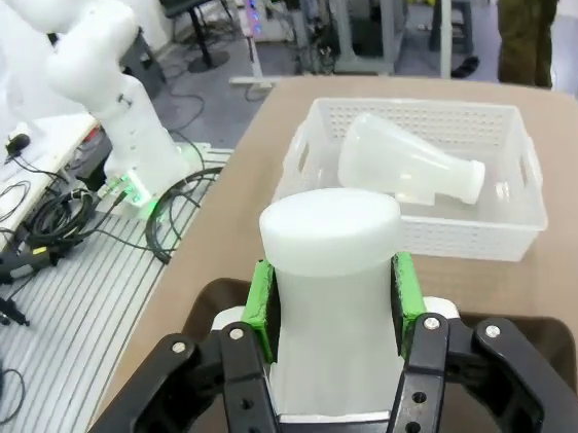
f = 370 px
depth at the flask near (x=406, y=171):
17 in
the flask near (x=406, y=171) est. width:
3 in
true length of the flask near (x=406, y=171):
7 in
